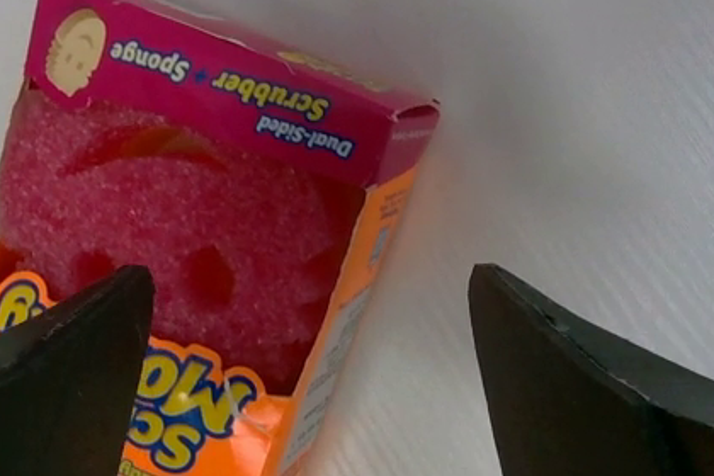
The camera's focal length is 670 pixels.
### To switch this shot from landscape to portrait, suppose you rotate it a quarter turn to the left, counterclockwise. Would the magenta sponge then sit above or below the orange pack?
below

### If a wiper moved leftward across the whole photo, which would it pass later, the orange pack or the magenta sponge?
the magenta sponge

